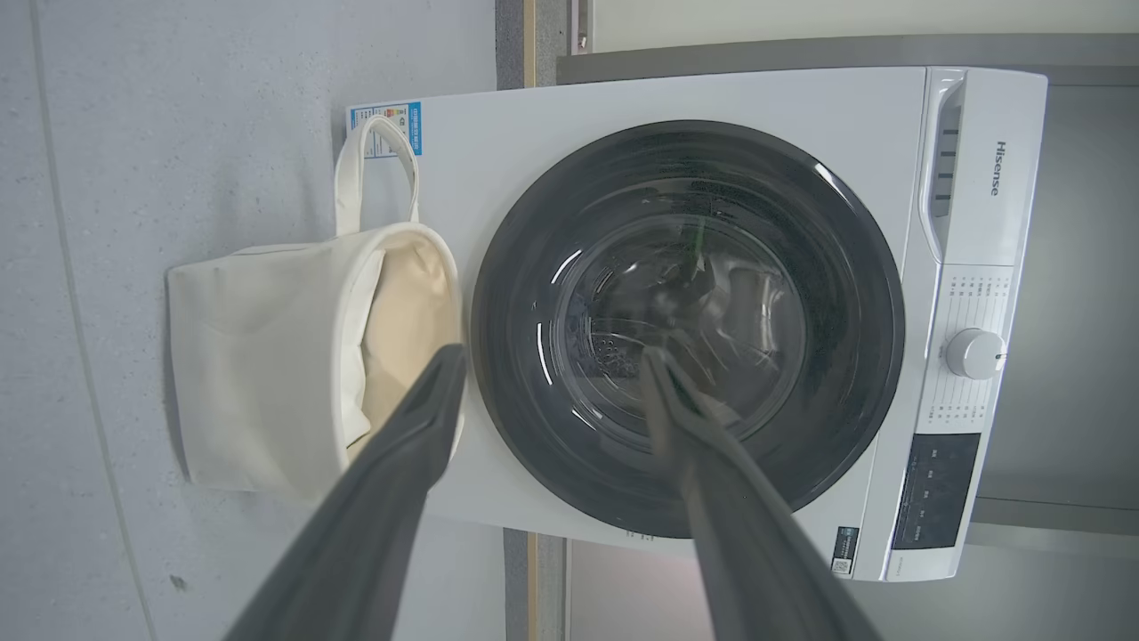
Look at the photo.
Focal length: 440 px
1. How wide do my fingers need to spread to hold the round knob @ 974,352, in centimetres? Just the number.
6
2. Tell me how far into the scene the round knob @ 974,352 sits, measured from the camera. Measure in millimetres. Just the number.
444
